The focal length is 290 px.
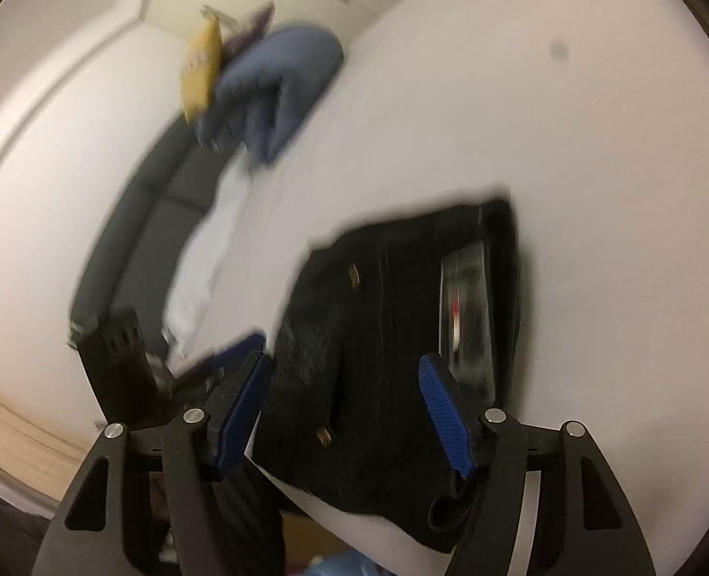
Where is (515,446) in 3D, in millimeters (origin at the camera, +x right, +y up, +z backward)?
(45, -44, -64)

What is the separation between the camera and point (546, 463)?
0.210 feet

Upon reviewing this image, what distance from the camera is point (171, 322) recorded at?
134.7 centimetres

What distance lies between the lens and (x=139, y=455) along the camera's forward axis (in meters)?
0.060

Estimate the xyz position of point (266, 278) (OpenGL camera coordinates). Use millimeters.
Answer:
(-182, 19, -590)

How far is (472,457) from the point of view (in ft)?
0.217

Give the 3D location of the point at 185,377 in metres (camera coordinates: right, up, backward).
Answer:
(-0.159, -0.084, -0.235)

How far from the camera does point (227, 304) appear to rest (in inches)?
30.21

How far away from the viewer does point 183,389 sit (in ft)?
0.745

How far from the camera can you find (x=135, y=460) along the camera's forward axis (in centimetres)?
6.0

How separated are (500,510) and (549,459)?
3.3 centimetres

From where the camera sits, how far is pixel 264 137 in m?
1.049

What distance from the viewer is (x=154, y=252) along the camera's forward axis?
1.627 m

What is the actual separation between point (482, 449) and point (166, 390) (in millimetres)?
255
